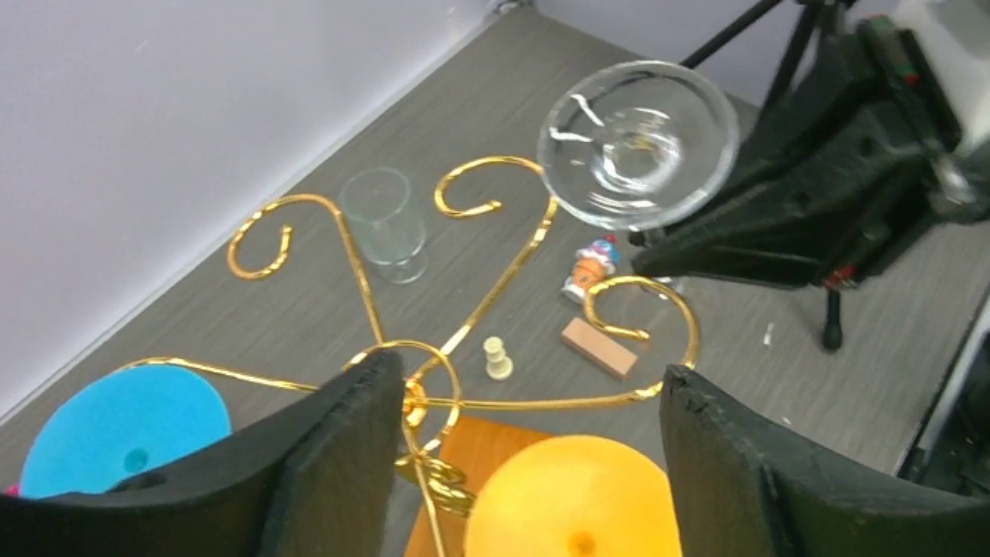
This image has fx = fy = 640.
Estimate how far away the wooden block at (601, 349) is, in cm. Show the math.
Physical size ≈ 7.3 cm
Edge pixels: (567, 326), (630, 369)
Apparent size = √((630 - 567)² + (369 - 326)²) = 76 px
Distance = focal length · physical size / apparent size = 640 · 7.3 / 76 = 61.5 cm
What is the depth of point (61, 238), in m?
0.607
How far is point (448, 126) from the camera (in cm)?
81.4
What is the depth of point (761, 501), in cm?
8.0
